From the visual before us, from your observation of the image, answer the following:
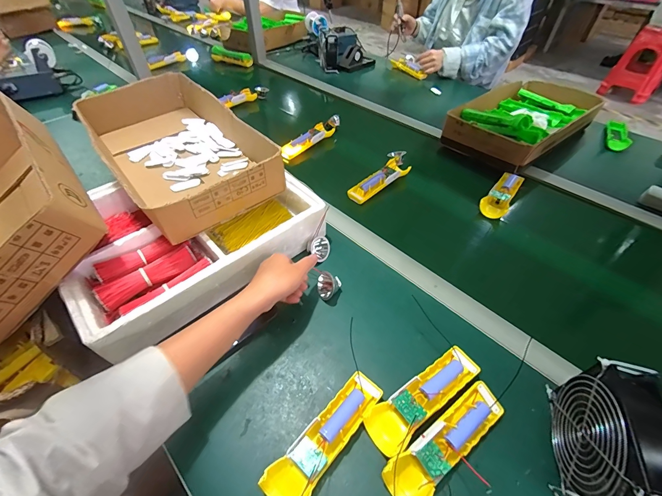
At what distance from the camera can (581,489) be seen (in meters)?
0.302

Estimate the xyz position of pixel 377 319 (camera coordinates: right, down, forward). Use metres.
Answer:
(0.071, 0.109, 0.482)

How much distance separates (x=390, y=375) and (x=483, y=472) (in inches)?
5.39

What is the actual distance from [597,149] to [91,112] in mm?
1198

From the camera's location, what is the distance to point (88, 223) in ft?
1.297

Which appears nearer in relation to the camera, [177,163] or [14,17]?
[177,163]

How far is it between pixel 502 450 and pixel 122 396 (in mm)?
408

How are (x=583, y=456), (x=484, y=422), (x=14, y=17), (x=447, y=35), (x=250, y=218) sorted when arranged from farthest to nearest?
(x=14, y=17), (x=447, y=35), (x=250, y=218), (x=484, y=422), (x=583, y=456)

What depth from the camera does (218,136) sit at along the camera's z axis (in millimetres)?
657

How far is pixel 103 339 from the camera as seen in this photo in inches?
14.86

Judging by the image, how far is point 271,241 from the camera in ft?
1.609

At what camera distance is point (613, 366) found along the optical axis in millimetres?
309

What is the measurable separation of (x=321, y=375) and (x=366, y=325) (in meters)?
0.099

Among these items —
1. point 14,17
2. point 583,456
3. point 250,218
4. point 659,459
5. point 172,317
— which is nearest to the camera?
point 659,459

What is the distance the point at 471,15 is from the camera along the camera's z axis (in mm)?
1101

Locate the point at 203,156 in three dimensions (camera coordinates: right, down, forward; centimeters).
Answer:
(-24.8, -17.9, 61.2)

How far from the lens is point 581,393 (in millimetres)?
333

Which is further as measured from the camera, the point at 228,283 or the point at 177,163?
the point at 177,163

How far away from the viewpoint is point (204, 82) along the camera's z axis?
126.2 centimetres

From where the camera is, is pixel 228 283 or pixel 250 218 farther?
pixel 250 218

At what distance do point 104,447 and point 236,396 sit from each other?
159 mm

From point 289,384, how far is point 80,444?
21.8 centimetres

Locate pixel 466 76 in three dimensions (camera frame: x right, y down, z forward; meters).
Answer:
(0.481, -0.608, 1.109)
